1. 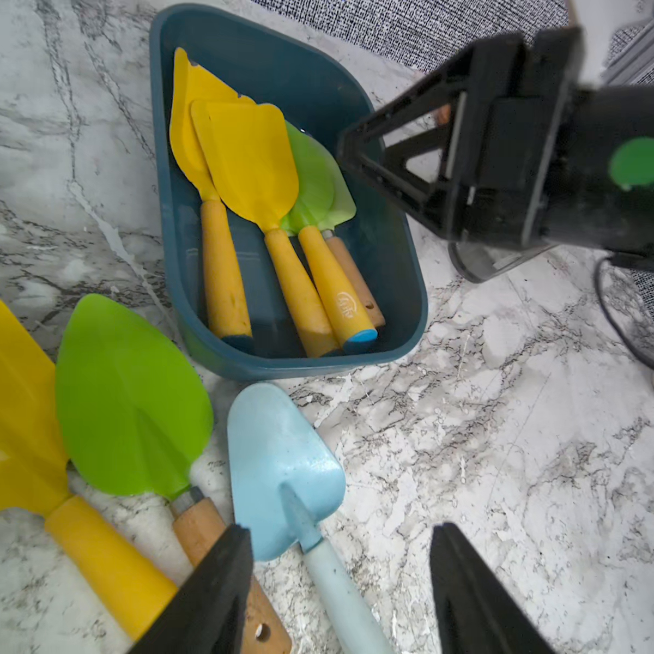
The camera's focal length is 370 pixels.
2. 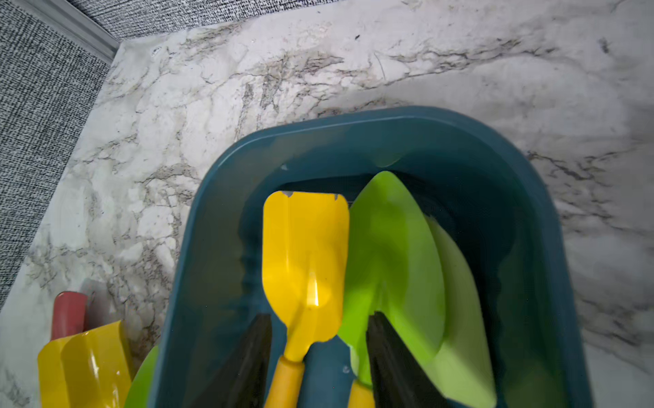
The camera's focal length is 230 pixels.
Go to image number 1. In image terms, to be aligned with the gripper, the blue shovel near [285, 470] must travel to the right.
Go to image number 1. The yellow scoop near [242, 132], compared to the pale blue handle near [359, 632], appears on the left side in the image.
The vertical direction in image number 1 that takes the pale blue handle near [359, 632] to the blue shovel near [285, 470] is up.
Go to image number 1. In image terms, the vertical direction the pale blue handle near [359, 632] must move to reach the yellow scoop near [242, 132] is up.
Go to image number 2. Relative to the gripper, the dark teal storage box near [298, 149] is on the left.
